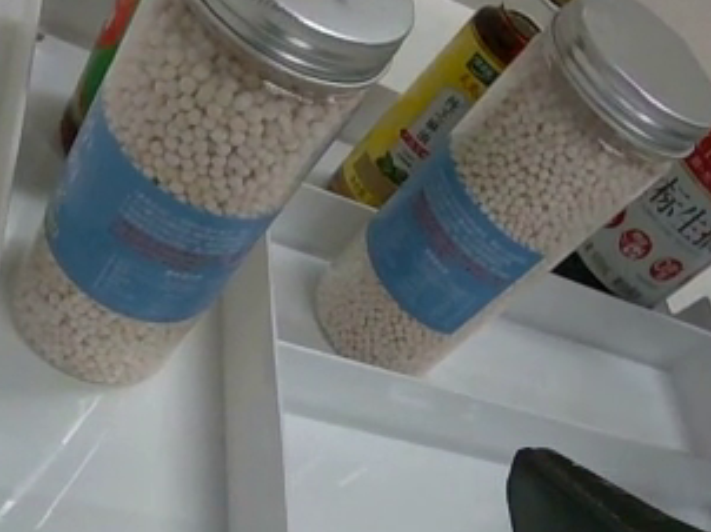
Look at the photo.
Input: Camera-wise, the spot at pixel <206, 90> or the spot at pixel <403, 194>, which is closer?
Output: spot at pixel <206, 90>
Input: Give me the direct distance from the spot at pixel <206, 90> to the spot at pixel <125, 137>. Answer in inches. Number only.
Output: 1.2
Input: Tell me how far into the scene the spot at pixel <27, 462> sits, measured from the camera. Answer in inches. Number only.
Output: 10.3
